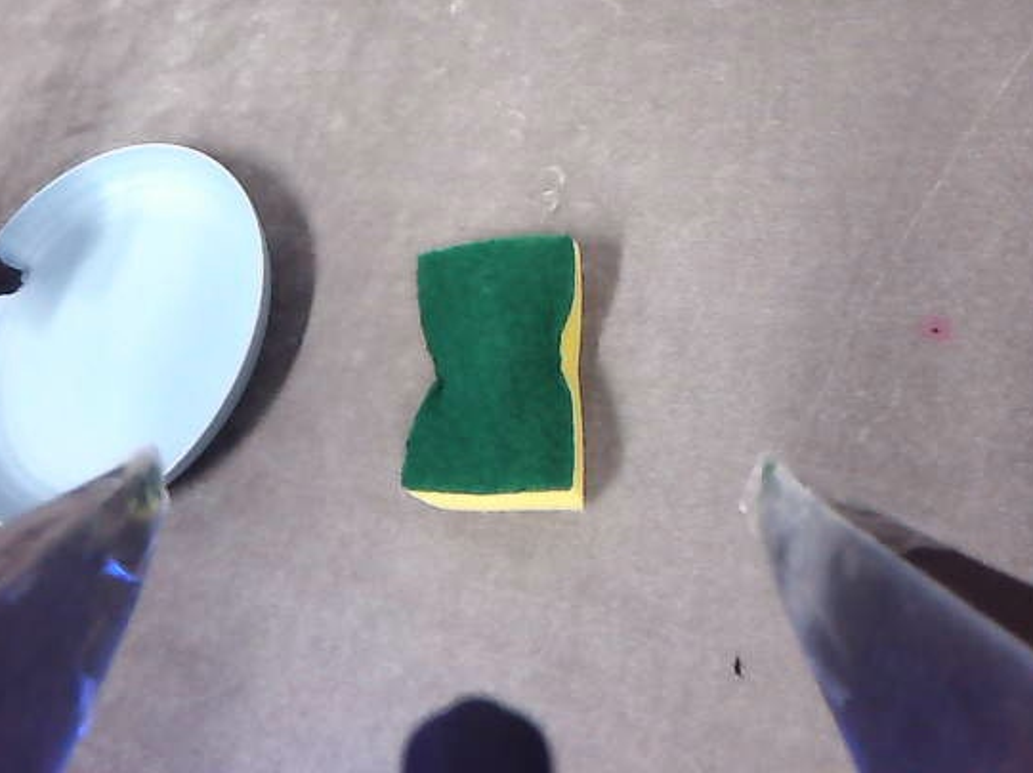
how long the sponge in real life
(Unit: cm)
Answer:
about 10.3 cm
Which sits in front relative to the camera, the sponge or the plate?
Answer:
the sponge
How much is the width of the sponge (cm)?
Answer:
about 5.6 cm
